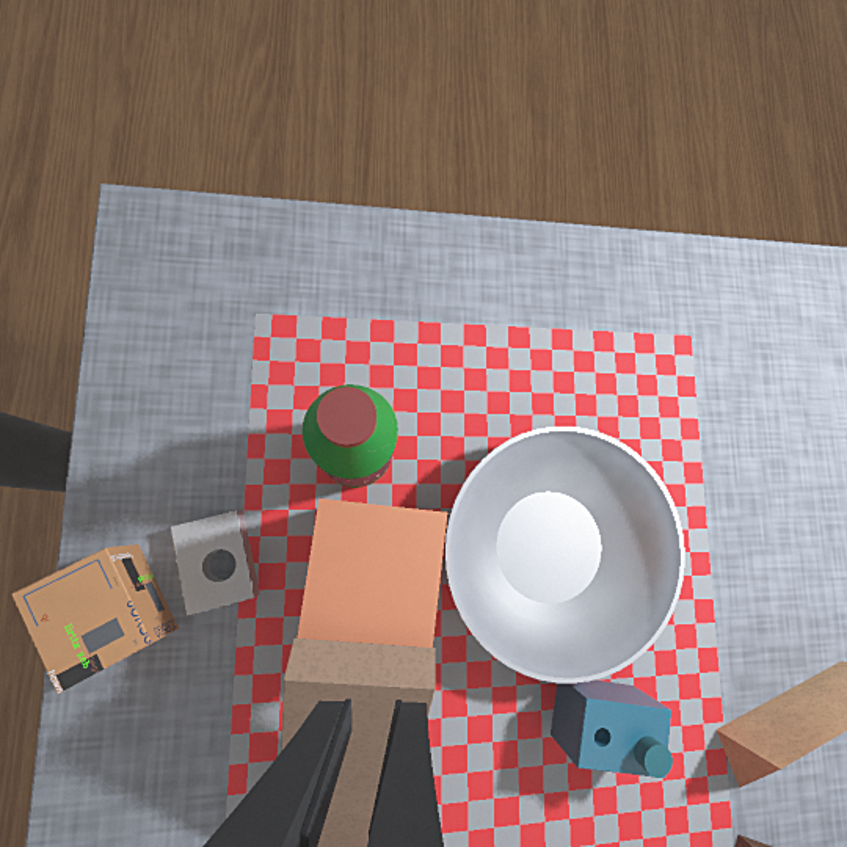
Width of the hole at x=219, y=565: 0.022 m
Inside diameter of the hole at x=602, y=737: 0.012 m
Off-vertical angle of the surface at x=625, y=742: 90 deg
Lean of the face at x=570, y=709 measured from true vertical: 0 deg
